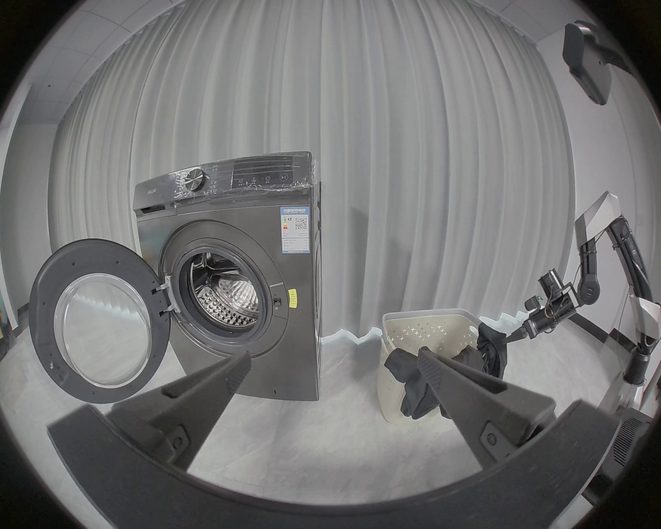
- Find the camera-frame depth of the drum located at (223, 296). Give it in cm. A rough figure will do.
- approximately 75 cm
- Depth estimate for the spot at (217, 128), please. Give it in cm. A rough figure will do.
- approximately 71 cm
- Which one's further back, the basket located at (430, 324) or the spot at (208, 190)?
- the basket located at (430, 324)
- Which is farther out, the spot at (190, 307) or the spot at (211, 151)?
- the spot at (211, 151)
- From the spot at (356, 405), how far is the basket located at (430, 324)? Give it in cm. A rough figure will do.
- approximately 45 cm
